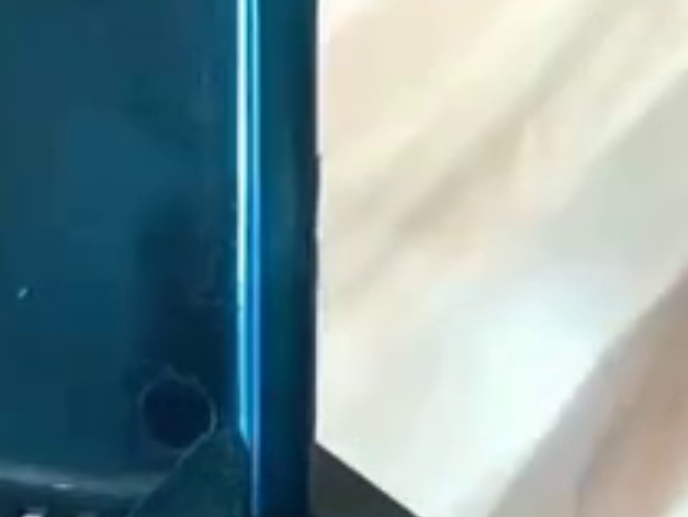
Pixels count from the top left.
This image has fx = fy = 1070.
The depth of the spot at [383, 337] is 12.7 in.
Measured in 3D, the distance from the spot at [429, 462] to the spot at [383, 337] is 1.5 in.
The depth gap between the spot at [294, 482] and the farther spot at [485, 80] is 10.4 in.
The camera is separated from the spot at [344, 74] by 13.6 in.
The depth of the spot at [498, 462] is 12.5 in.
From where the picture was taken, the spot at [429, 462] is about 12.3 in away.
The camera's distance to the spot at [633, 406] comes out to 12.9 in.
